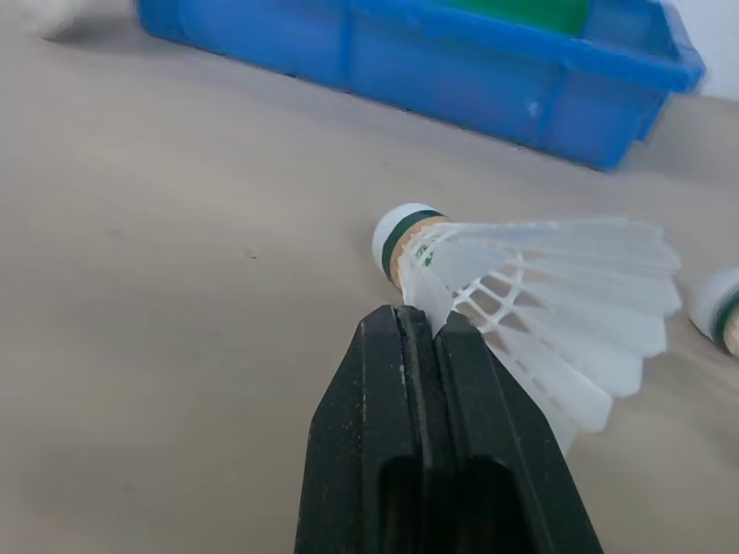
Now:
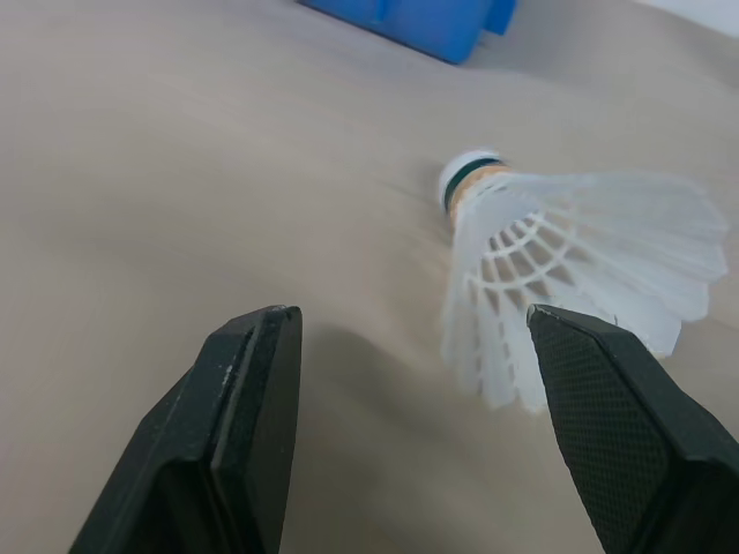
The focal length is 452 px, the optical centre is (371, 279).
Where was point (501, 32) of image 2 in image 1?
[642, 140]
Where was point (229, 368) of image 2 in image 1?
on the gripper
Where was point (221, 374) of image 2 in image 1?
on the gripper
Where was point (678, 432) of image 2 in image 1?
on the gripper
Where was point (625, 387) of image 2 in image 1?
on the gripper
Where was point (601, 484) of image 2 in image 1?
on the gripper
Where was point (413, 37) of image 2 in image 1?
[566, 149]
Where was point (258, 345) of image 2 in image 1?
on the gripper
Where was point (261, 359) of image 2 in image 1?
on the gripper
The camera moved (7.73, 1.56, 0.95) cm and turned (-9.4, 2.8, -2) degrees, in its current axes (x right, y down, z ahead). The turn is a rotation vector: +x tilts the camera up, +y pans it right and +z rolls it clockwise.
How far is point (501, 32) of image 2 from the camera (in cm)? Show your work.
Match in image 1: (642, 140)
Lens distortion: small
Corrected for the turn = (642, 140) rotated by (9.4, -2.8, 2) degrees = (635, 69)
Shift in x = 635 − 501 = 134 px
Pixels from centre = 635 − 371 = 264 px
Depth = (focal length × move right − pixels from centre × move ahead) ÷ shift = (452 × 7.73 − 264 × 0.95) ÷ 134 = (3493.96 − 250.8) ÷ 134 = 3243.16 ÷ 134 = 24.2 cm
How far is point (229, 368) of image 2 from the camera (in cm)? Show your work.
Match in image 1: it moves with the camera, so can't triangulate
Depth ≈ 6.7 cm
